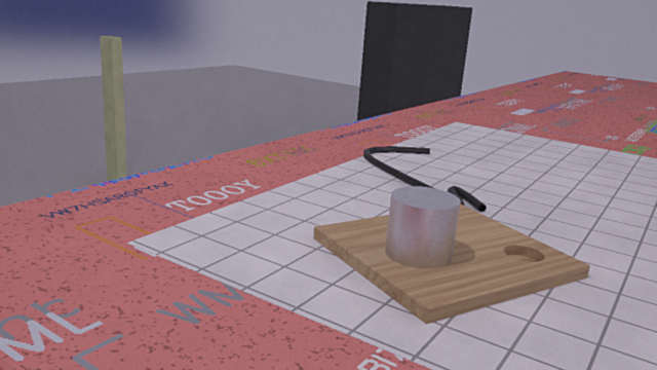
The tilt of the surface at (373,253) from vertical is 90°.
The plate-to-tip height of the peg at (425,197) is 4 cm.
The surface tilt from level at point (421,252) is 90°.
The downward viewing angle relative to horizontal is 18°.
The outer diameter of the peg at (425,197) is 4 cm.
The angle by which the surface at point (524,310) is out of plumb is 90°.
